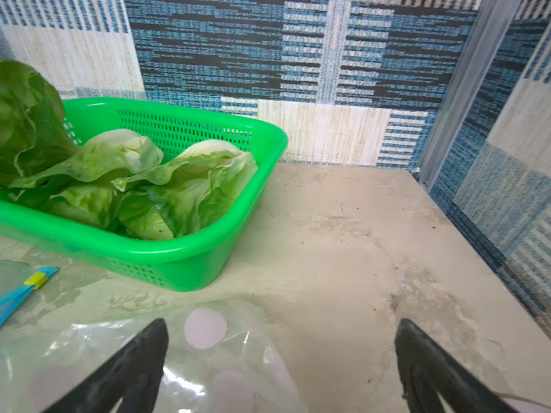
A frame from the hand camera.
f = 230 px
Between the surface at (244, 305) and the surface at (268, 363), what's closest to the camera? the surface at (268, 363)
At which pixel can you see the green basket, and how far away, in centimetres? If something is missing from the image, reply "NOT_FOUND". (177, 250), 17 centimeters
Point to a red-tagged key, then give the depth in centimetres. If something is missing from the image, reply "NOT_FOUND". NOT_FOUND
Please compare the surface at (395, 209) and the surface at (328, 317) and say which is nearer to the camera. the surface at (328, 317)
